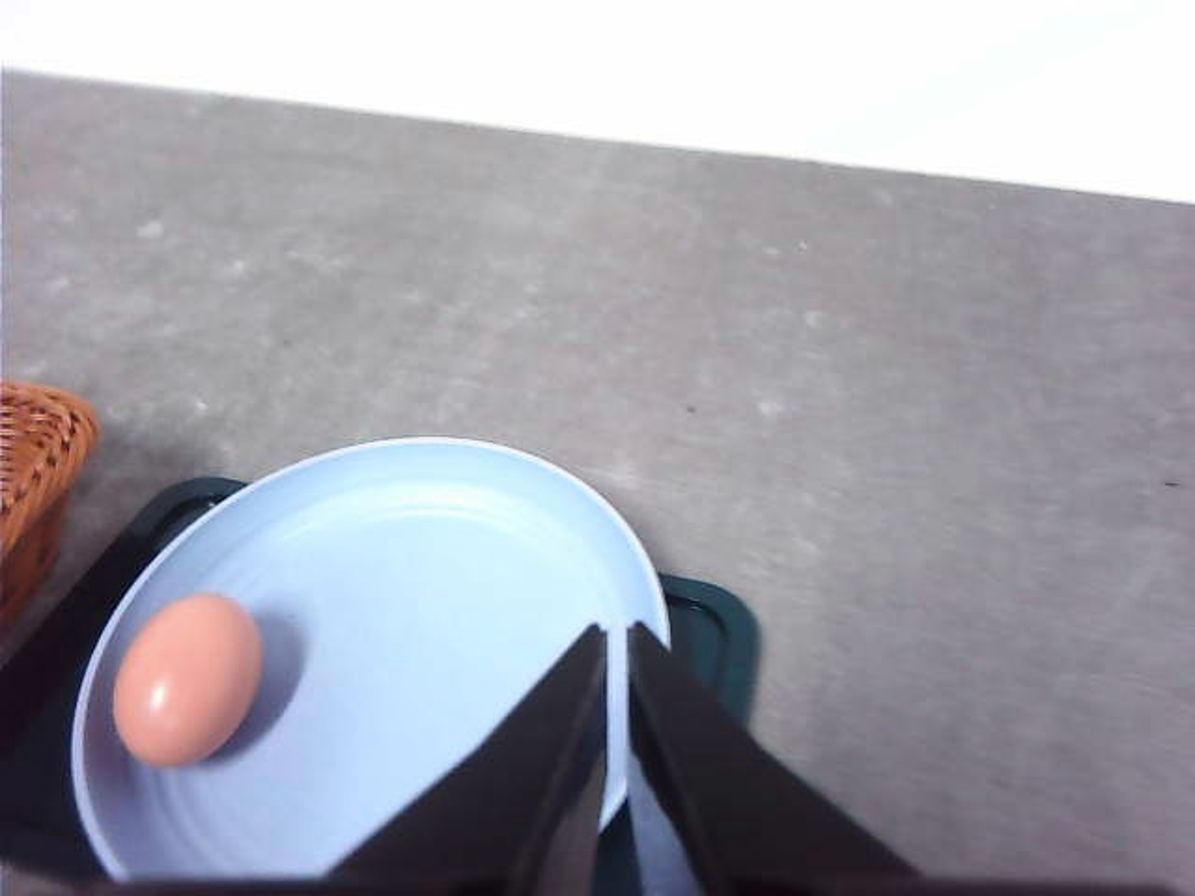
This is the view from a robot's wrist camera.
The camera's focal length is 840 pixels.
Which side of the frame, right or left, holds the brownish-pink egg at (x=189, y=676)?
left
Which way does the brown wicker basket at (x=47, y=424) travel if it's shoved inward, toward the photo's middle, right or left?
right
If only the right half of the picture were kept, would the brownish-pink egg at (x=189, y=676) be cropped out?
yes
